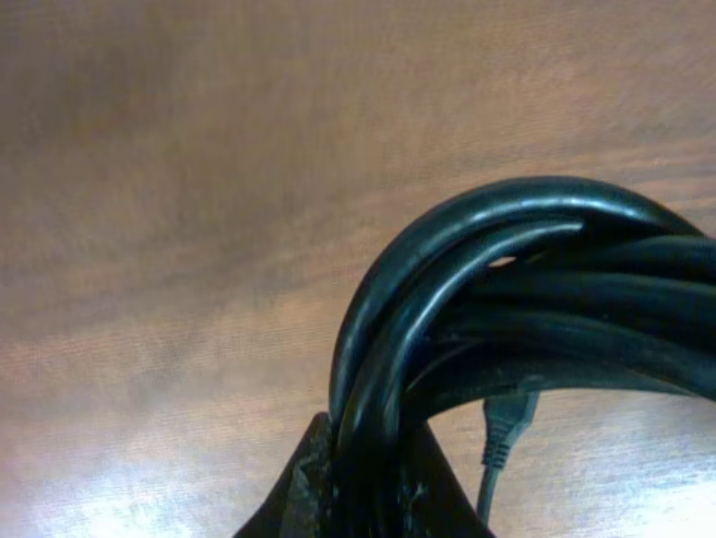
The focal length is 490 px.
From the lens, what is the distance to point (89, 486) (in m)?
0.281

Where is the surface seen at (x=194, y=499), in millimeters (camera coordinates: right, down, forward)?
(-91, 128, 274)

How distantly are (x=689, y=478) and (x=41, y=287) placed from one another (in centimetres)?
36.6

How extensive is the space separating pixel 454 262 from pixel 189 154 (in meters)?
0.227

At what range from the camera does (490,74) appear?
24.9 centimetres

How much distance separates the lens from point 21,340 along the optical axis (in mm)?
283

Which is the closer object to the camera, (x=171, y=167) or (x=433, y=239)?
(x=433, y=239)

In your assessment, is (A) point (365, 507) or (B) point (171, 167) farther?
(B) point (171, 167)

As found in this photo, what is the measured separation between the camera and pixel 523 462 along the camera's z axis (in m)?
0.252

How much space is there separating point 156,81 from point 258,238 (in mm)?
103

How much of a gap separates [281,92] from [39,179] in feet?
0.477

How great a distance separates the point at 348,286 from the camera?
10.26 inches

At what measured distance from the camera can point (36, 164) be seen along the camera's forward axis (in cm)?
28.0

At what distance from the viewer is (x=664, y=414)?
243 millimetres

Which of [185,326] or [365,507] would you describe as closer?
[365,507]

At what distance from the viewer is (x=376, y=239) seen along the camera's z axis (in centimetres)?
25.8

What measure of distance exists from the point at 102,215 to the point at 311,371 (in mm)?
145

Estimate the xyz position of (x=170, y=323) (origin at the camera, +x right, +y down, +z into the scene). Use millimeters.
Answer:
(-103, 30, 273)

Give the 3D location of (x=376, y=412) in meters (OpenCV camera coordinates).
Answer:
(0.003, 0.023, 0.078)

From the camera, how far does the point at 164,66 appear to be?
0.269 meters

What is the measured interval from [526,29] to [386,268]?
0.222 meters
